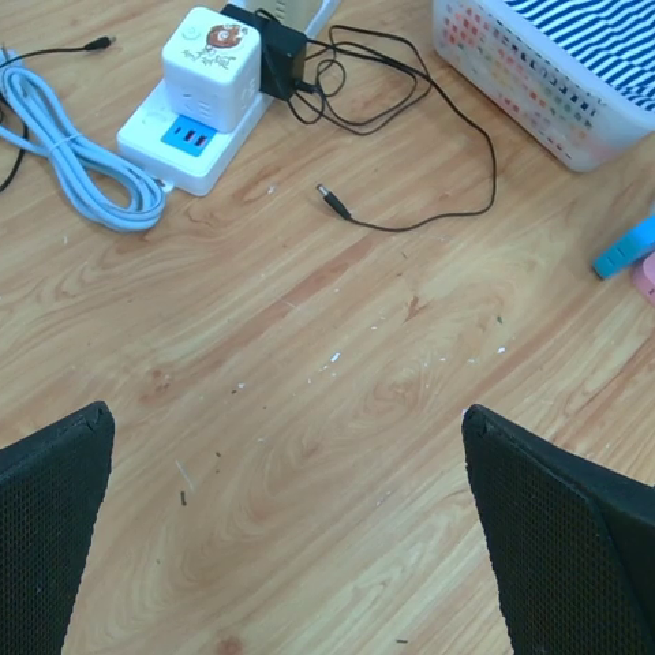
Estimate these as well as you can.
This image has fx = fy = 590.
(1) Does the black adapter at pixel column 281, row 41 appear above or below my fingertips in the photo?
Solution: Above.
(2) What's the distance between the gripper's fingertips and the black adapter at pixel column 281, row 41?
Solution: Approximately 379mm.
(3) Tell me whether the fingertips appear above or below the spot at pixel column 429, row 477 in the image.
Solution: Above.
